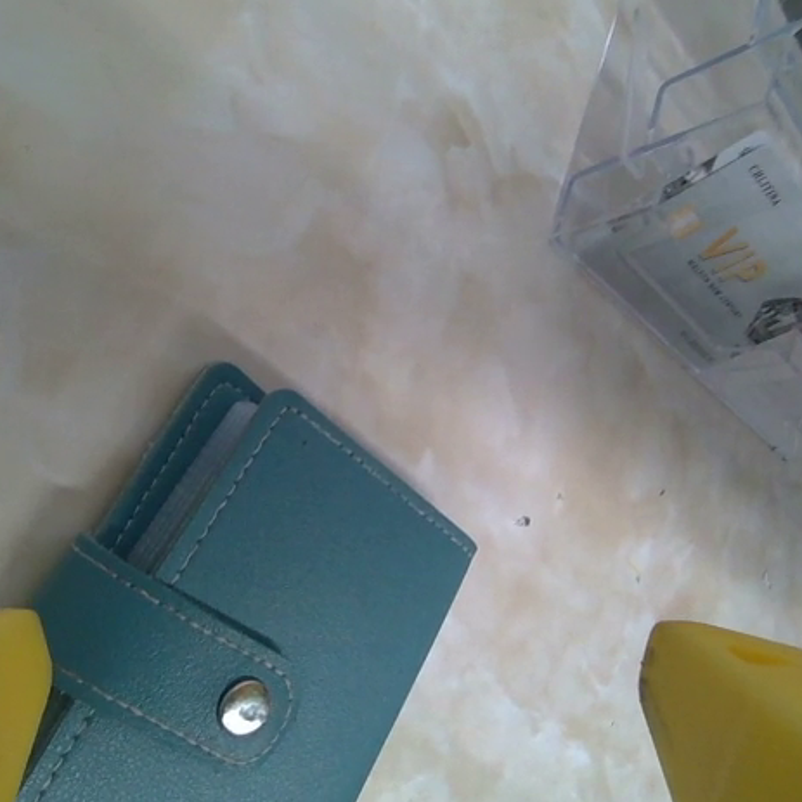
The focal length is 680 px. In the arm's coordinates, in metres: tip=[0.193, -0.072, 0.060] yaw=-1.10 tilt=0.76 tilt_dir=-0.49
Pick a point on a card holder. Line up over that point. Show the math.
Card holder: pixel (300, 588)
Where the gripper would land: (230, 587)
Gap right in the picture ≈ 0.014 m
Gap up in the picture ≈ -0.003 m
Picture right, in the arm's axes = (cos(yaw), sin(yaw)) = (cos(-1.10), sin(-1.10)) = (0.454, -0.891)
Picture up, in the arm's axes = (-sin(yaw), cos(yaw)) = (0.891, 0.454)
Move = gap right × picture right + gap up × picture up = 0.014 × (0.454, -0.891) + (-0.003) × (0.891, 0.454) = (0.004, -0.014) m
Target = tip + move = (0.193, -0.072) + (0.004, -0.014) = (0.197, -0.086) m
Distance to move = √(0.004² + (-0.014)²) = 0.015 m
Already lined up (within 0.02 m)? 0.015 < 0.02, so yes
